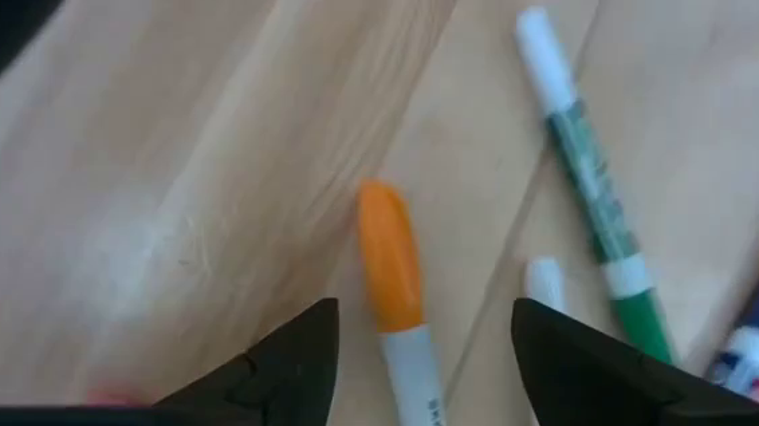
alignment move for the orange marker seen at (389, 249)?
left by 1.0 centimetres, up by 1.6 centimetres
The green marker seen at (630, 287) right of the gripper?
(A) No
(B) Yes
(B) Yes
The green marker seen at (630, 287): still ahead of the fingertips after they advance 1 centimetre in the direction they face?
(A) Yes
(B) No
(A) Yes
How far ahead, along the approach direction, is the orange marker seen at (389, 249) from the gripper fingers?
0.8 centimetres
